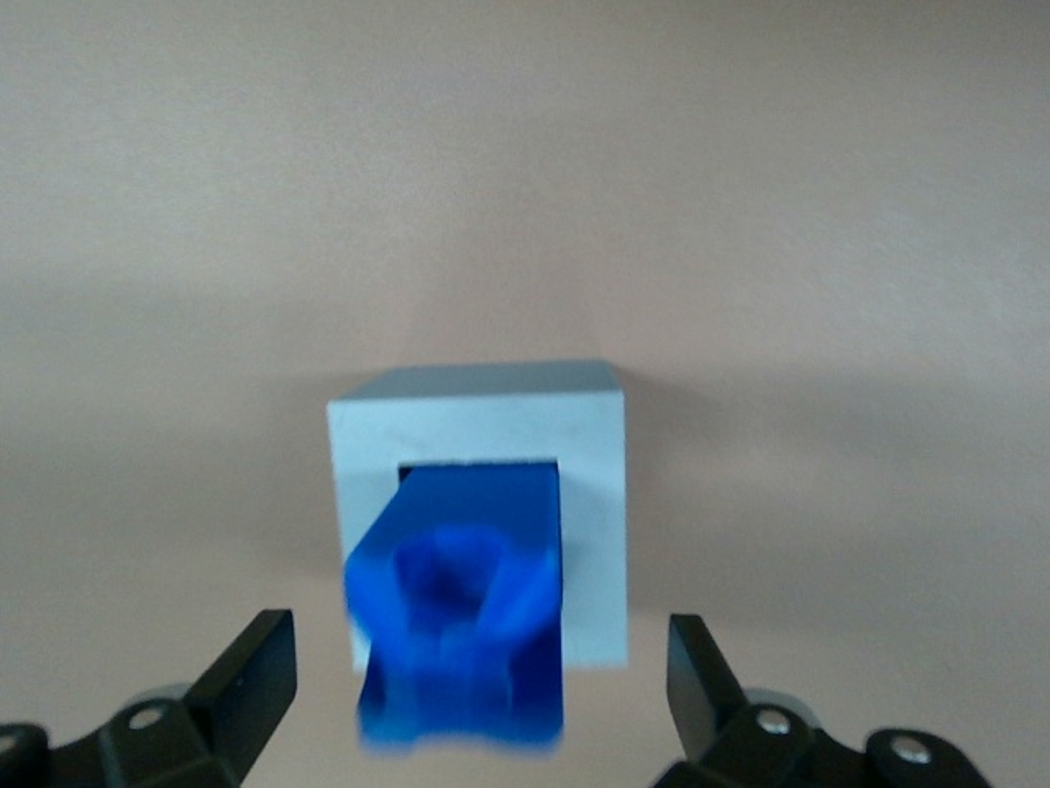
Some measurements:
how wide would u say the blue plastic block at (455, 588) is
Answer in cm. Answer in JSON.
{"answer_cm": 5}
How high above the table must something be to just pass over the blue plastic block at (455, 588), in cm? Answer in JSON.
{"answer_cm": 15}
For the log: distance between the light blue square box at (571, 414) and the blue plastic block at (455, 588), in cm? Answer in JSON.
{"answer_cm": 7}
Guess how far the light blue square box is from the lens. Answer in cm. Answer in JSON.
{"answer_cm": 20}
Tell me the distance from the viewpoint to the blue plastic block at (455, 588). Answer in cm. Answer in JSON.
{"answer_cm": 15}
